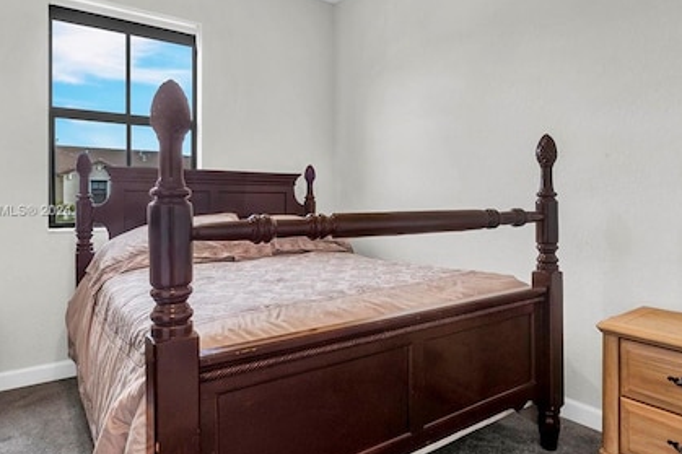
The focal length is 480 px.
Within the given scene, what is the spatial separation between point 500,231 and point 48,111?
8.98ft

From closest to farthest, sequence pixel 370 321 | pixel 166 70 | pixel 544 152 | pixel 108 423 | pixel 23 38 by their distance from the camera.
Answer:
pixel 108 423 → pixel 370 321 → pixel 544 152 → pixel 23 38 → pixel 166 70

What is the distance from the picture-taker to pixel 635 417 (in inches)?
64.0

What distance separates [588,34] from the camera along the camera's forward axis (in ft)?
6.98

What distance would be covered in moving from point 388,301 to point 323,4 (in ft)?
10.3

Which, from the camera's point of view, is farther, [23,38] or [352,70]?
[352,70]

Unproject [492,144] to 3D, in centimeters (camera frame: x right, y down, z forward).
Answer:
(87, -47, 263)

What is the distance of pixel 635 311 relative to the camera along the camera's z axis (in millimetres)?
1845

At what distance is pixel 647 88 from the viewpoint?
1917 millimetres

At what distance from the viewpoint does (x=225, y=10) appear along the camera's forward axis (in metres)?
3.51

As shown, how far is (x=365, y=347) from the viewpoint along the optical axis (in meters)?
1.45

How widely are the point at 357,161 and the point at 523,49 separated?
163 cm

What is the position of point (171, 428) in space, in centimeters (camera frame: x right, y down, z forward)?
(-38, 45, 114)

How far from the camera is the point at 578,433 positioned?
214cm

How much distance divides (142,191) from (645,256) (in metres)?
2.89

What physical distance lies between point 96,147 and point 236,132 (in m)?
0.91

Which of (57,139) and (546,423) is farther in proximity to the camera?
(57,139)

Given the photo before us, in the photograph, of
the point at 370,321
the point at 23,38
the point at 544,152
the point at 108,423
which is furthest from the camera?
the point at 23,38

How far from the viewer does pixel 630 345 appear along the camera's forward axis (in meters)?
1.62

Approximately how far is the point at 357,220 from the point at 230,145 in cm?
243

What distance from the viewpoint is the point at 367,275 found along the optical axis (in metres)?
2.23

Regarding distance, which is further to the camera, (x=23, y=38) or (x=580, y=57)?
(x=23, y=38)

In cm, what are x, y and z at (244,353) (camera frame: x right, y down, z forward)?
(-23, 32, 124)
